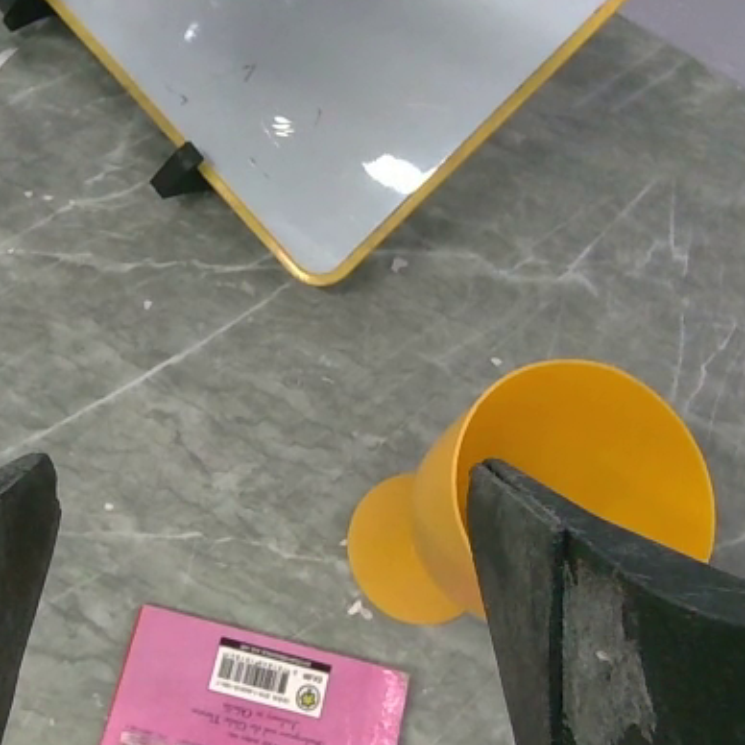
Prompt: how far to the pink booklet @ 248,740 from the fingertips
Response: The pink booklet @ 248,740 is 9.2 inches away.

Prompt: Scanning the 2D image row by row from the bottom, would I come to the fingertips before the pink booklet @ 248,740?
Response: No.

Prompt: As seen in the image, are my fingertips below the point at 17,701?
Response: No.

